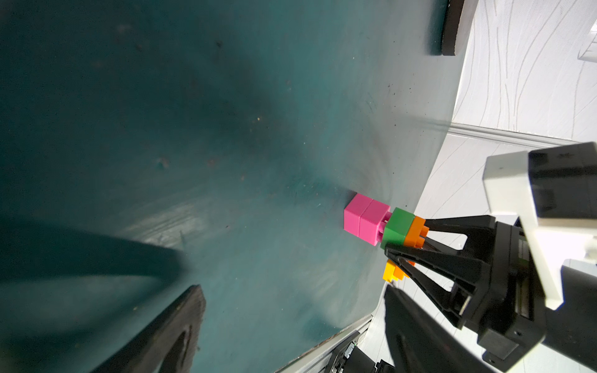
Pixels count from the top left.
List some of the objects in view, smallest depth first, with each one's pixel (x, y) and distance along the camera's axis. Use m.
1. pink toy block: [372, 221]; 0.202 m
2. pink toy block: [353, 213]; 0.213 m

